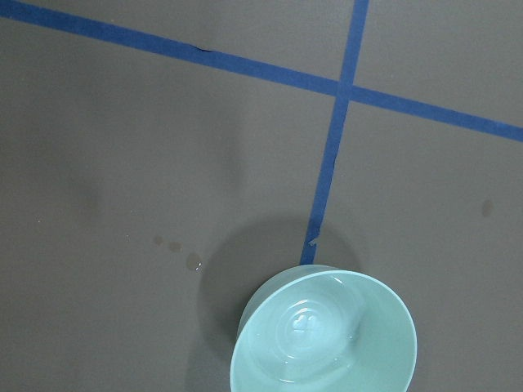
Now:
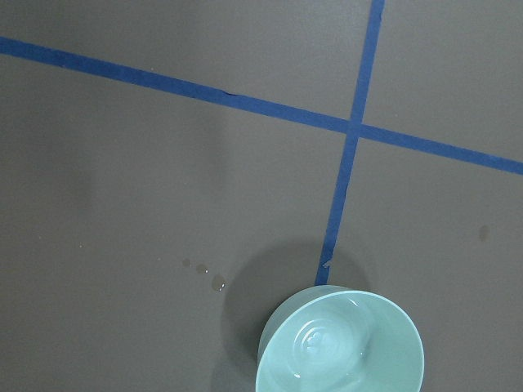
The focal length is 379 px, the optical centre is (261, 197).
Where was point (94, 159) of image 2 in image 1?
[50, 124]
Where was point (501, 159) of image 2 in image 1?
[508, 127]
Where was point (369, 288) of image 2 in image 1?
[359, 269]
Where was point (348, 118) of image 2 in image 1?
[337, 78]
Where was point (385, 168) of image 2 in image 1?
[378, 136]
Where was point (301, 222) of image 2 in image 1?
[285, 195]
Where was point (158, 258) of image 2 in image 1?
[126, 234]
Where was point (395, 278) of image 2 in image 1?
[388, 256]
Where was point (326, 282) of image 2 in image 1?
[312, 261]
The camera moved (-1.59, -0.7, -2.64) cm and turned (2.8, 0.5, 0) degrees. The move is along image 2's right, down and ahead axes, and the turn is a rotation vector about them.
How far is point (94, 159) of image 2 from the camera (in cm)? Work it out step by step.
In image 1: (50, 124)
Lens distortion: small
Without the rotation = (50, 124) rotated by (-2.8, -0.5, 0) degrees = (47, 143)
Parallax in x = 47 − 94 = -47 px
Pixels from centre = 47 − 261 = -214 px
Depth = (focal length × move right − pixels from centre × move ahead) ÷ parallax = (379 × (-1.59) − (-214) × (-2.64)) ÷ (-47) = (-602.61 − 564.96) ÷ (-47) = -1167.57 ÷ (-47) = 24.8 cm
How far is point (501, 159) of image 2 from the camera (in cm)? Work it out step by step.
In image 1: (508, 127)
Lens distortion: small
Without the rotation = (508, 127) rotated by (-2.8, -0.5, 0) degrees = (501, 146)
Parallax in y = 146 − 159 = -13 px
Pixels from centre = 146 − 197 = -51 px
Depth = (focal length × move down − pixels from centre × move ahead) ÷ parallax = (379 × (-0.7) − (-51) × (-2.64)) ÷ (-13) = (-265.3 − 134.64) ÷ (-13) = -399.94 ÷ (-13) = 30.8 cm
